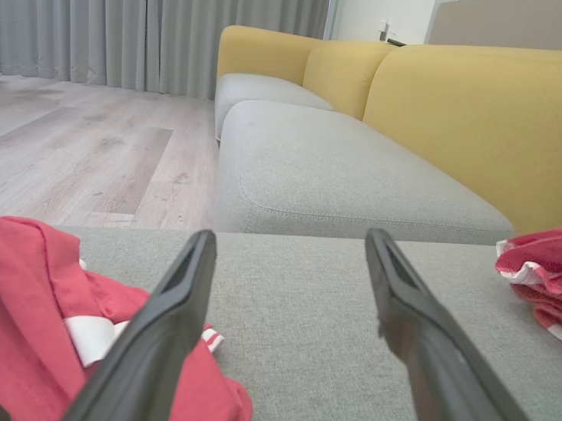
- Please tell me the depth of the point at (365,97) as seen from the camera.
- 165.9 cm.
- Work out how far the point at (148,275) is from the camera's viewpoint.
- 30.9 cm.
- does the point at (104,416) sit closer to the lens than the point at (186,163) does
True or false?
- True.
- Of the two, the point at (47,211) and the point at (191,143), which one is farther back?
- The point at (191,143).
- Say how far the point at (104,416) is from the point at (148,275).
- 26.7 cm.
